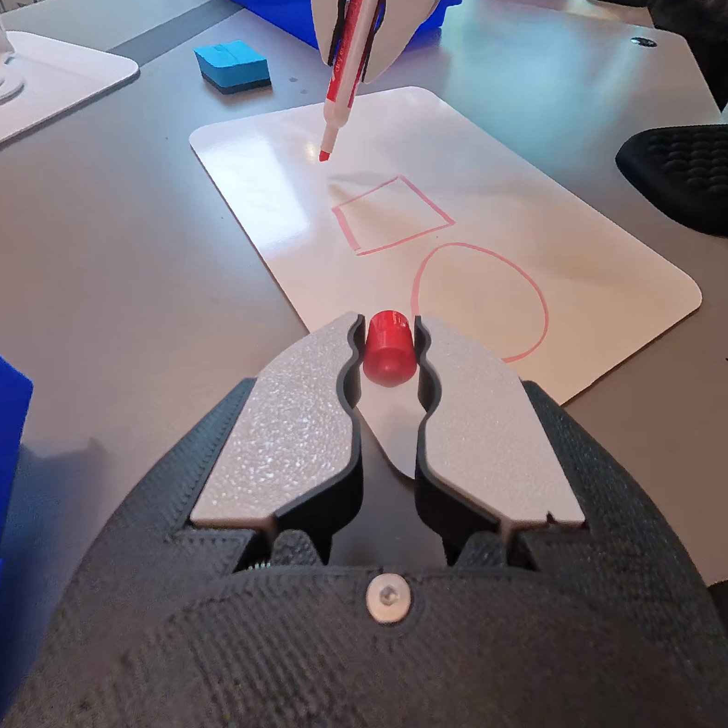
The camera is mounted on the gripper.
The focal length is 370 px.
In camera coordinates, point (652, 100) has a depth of 14.1 inches.
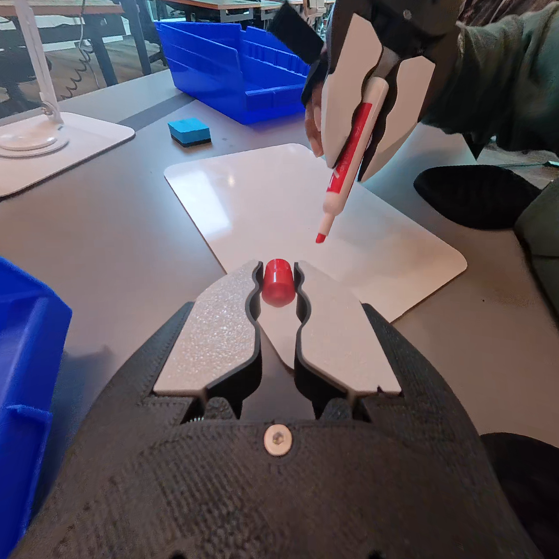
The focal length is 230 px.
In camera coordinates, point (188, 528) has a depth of 1.5 inches.
